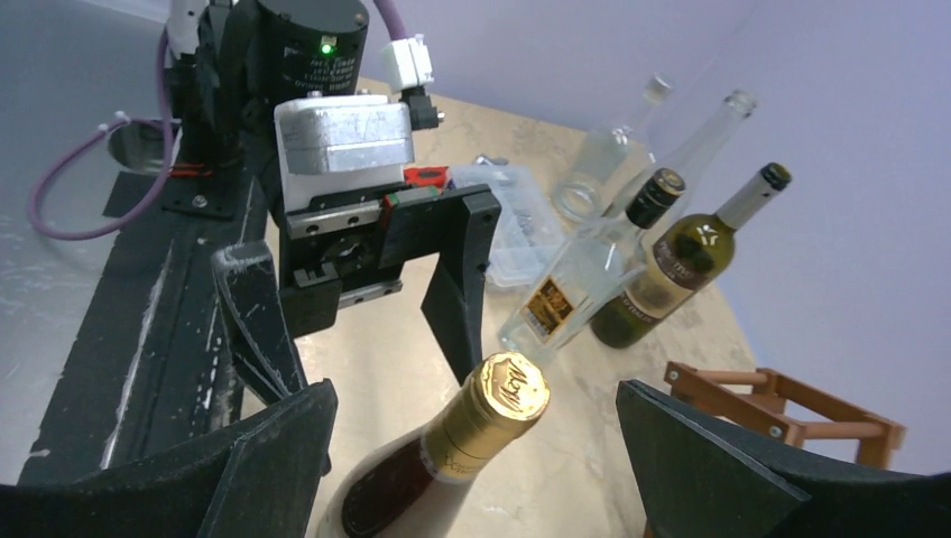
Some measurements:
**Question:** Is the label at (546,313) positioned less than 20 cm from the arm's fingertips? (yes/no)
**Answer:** no

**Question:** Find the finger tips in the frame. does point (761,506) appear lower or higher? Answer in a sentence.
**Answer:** In the frame, point (761,506) appears lower than the finger tips.

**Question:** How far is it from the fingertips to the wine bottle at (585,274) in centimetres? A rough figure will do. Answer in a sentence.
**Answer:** The distance separating the wine bottle at (585,274) from the fingertips is 32 cm.

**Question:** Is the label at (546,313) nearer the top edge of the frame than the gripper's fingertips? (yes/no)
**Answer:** Yes.

